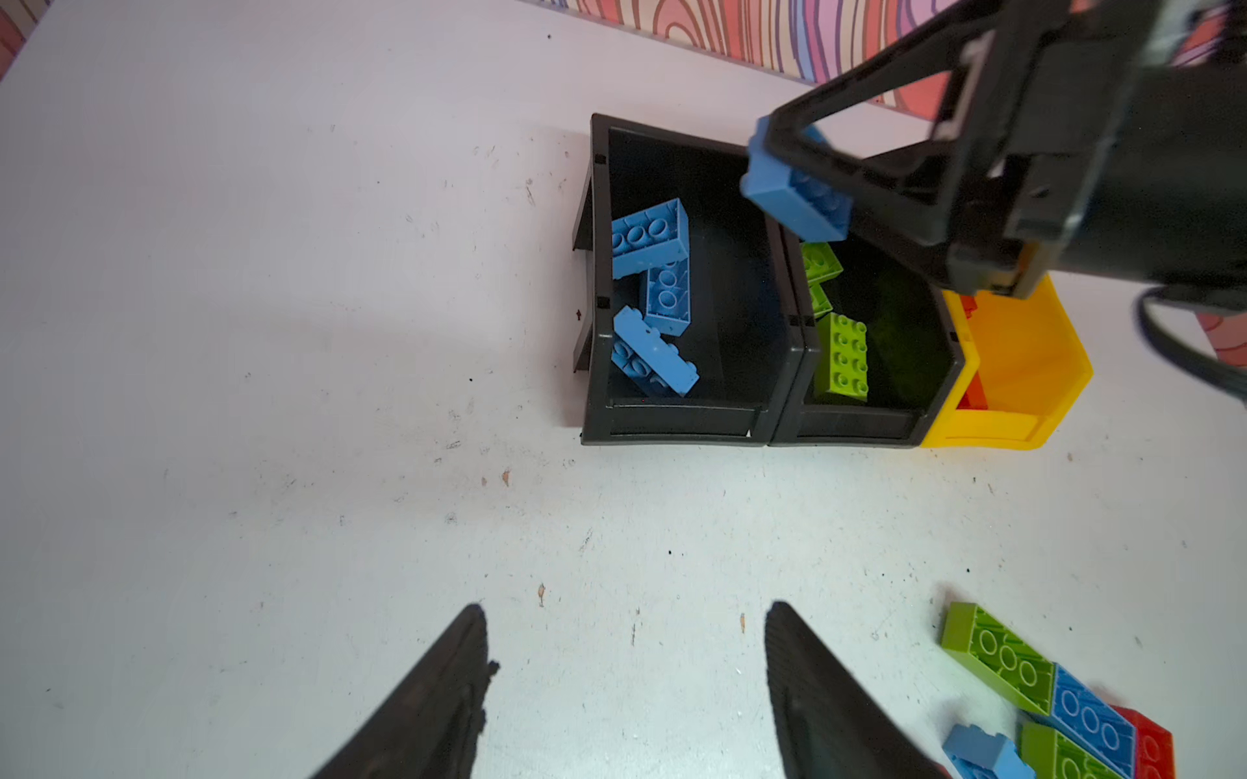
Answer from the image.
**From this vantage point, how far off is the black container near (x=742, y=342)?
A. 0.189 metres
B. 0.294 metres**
B.

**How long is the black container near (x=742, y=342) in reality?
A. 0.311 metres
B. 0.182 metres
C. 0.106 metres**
B.

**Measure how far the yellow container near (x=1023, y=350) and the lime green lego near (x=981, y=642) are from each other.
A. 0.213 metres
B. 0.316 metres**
A.

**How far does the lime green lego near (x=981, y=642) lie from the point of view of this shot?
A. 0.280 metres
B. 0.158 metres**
A.

